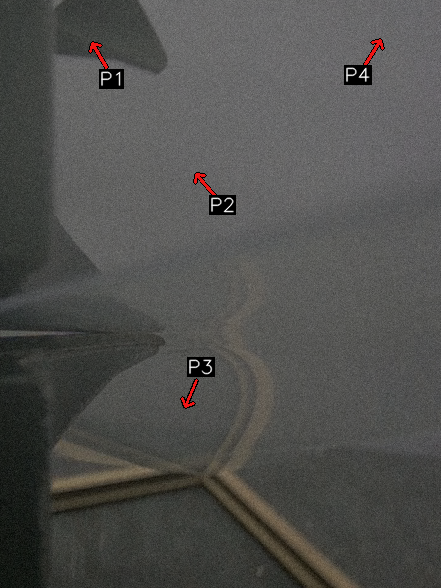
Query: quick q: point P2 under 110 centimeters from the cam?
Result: yes
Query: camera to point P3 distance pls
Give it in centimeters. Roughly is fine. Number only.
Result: 51
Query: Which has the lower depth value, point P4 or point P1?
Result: point P1
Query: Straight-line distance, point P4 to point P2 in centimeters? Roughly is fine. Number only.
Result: 25
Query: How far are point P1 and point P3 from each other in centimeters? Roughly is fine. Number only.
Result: 33
